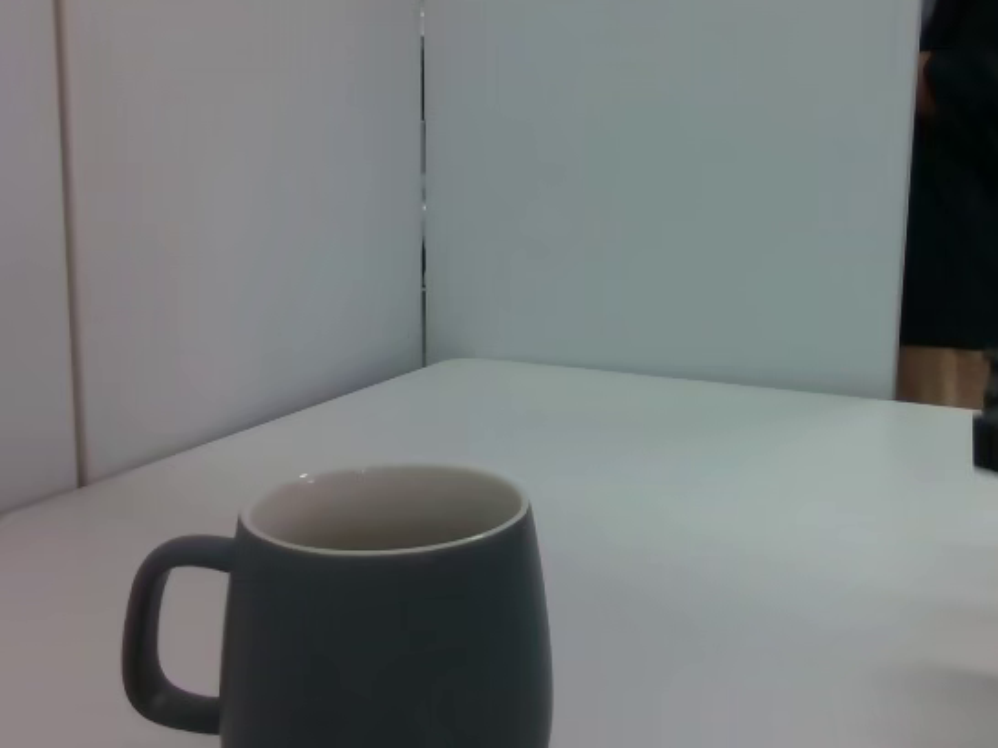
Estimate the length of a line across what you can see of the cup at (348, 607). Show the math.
Physical size ≈ 11.9 cm
Edges: (128, 607), (543, 607)
Size in pixels = 543 - 128 = 415 px
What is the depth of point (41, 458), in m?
0.571
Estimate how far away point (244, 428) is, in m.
0.716
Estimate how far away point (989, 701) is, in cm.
37.9
